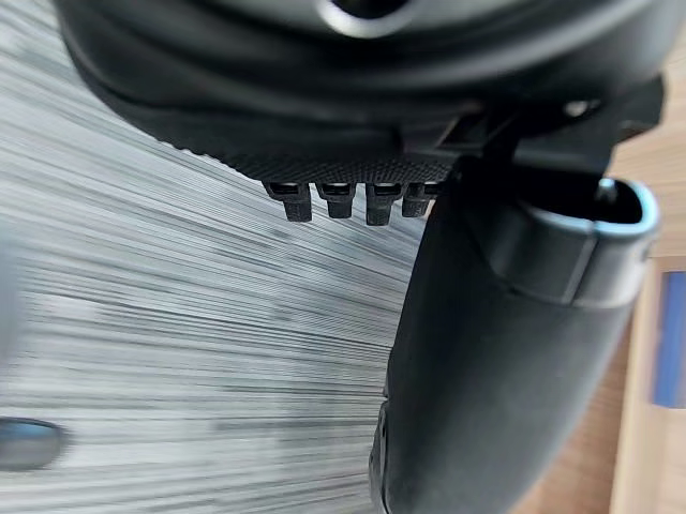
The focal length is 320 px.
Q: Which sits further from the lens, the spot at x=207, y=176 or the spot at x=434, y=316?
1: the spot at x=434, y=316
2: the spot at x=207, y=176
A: 2: the spot at x=207, y=176
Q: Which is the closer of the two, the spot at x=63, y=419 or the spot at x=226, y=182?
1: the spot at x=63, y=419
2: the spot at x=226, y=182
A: 1: the spot at x=63, y=419
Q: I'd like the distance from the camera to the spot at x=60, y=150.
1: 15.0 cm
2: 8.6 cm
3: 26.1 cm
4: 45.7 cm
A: 4: 45.7 cm
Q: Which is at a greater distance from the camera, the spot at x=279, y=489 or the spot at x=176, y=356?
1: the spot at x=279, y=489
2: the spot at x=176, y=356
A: 1: the spot at x=279, y=489
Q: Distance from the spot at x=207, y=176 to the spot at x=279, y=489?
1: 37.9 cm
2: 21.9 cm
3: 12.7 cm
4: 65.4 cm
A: 4: 65.4 cm
